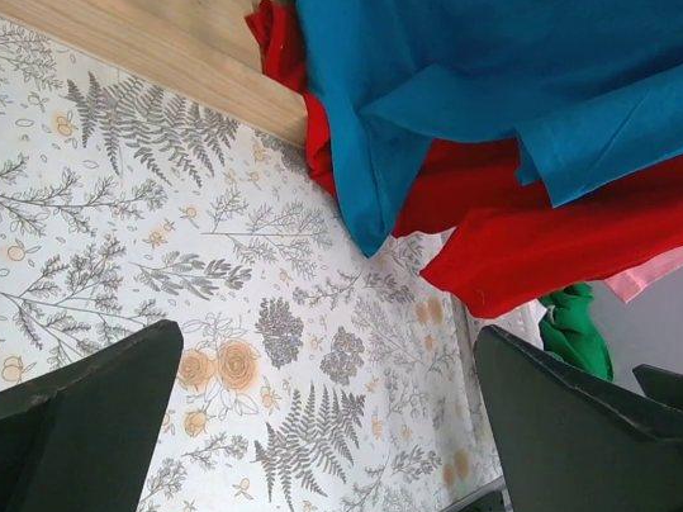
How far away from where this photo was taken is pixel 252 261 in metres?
0.436

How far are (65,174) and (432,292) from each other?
0.492m

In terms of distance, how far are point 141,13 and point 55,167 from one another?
0.398 ft

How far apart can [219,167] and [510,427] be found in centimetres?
36.6

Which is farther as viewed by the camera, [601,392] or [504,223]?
[504,223]

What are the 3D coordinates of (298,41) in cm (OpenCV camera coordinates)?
(-4.6, -22.7, 52.5)

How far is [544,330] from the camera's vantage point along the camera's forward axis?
2.573 ft

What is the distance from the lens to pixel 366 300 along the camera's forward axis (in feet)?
1.836

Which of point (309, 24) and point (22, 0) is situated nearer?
point (22, 0)

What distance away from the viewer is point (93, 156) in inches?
13.40

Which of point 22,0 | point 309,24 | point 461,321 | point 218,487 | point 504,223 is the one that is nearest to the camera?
point 22,0

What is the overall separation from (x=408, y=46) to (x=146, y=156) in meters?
0.323

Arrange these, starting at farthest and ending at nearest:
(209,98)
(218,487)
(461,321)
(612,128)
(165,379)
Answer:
(461,321)
(209,98)
(612,128)
(218,487)
(165,379)

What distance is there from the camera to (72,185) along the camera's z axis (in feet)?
1.061

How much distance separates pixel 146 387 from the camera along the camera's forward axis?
0.122 metres

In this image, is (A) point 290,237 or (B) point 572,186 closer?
(B) point 572,186

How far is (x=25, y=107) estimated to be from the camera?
1.025 feet

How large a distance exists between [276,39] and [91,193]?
0.896 feet

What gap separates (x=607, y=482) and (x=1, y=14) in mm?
400

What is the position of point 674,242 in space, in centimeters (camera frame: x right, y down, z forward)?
(29.3, -1.2, 43.3)

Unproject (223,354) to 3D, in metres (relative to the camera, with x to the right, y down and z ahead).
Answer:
(-0.093, 0.078, 0.386)

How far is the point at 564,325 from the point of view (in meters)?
0.784

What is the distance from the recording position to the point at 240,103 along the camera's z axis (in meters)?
0.438
